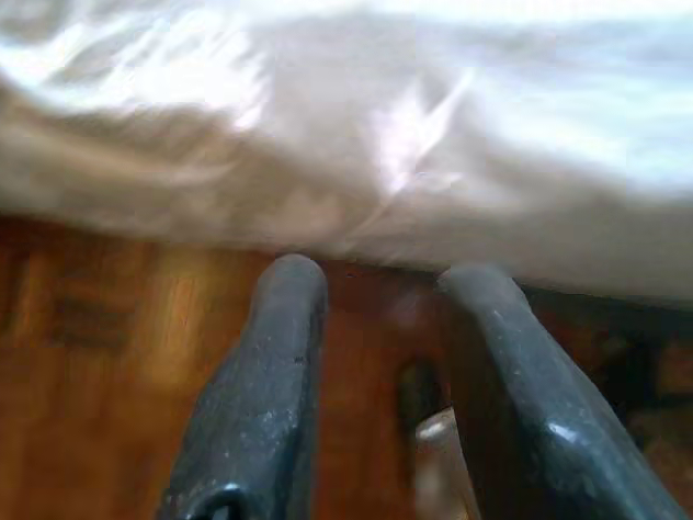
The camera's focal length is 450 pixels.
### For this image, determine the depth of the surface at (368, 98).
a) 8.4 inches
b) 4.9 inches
a)

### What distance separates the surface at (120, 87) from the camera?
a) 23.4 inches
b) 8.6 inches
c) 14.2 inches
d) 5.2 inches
b)

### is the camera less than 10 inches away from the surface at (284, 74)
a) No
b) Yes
b)

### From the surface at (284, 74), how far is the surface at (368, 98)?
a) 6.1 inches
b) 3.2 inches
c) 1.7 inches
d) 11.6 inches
c)

